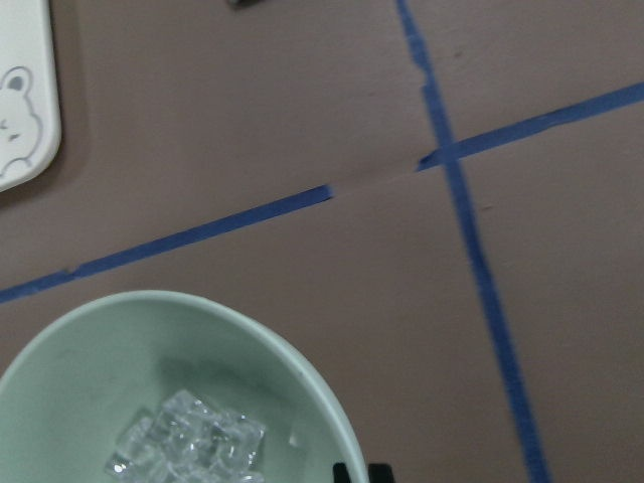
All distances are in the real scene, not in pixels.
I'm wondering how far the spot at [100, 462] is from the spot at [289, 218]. Best guess: 16 centimetres.
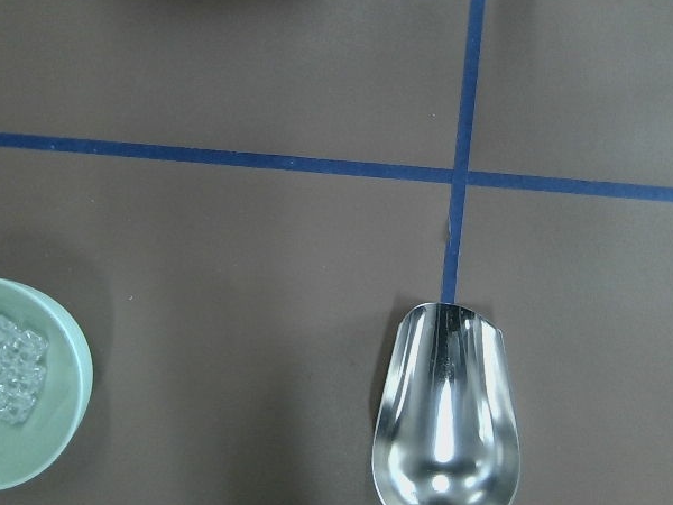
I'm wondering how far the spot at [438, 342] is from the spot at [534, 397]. Best guess: 9 centimetres.
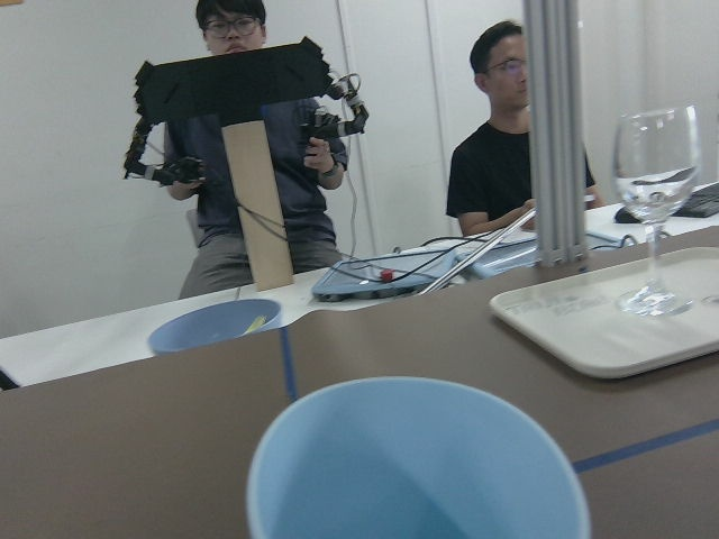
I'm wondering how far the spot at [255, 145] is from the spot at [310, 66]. Best guess: 22 centimetres.
